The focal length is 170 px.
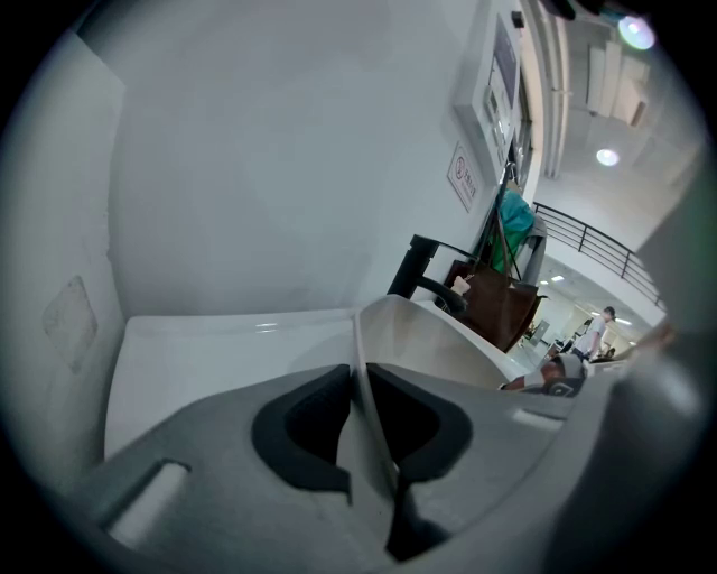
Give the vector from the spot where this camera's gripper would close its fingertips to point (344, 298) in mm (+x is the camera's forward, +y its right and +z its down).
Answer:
(218, -35, -23)

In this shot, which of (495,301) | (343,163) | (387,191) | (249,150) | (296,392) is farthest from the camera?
(495,301)

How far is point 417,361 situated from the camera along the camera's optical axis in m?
0.24

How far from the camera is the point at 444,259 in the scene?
55.5 centimetres

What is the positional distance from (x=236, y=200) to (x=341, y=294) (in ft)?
0.74

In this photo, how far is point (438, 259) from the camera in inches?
20.69

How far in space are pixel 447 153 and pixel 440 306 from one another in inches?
20.69

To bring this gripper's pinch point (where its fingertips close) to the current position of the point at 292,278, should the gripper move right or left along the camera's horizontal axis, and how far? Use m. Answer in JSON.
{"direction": "left", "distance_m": 0.105}

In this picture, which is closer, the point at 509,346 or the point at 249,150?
the point at 249,150

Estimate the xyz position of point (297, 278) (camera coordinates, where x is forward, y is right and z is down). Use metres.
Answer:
(0.246, -0.091, -0.007)

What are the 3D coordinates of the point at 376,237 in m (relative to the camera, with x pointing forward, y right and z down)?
(0.311, 0.036, -0.087)

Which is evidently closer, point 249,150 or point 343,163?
point 249,150

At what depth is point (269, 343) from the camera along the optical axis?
6.87 inches

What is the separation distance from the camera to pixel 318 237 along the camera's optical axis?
0.24m

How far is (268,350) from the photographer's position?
6.56 inches

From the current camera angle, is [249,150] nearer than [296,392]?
No

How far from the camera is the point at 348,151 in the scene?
20.3 cm

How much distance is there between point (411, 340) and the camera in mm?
250

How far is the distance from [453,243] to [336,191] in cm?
48.7

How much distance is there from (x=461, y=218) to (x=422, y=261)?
1.336 ft

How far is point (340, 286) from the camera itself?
307 millimetres

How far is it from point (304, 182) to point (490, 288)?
65.9cm

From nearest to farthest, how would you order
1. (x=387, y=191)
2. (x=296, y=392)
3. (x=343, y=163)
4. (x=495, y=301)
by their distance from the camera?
(x=296, y=392) < (x=343, y=163) < (x=387, y=191) < (x=495, y=301)

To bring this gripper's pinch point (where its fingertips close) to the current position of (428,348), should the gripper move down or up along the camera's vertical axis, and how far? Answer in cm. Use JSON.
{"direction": "down", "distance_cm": 5.0}

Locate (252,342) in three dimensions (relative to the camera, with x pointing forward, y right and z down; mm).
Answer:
(164, -117, 66)

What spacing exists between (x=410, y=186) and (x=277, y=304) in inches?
12.96

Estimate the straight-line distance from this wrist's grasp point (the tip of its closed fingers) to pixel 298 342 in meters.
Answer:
0.12
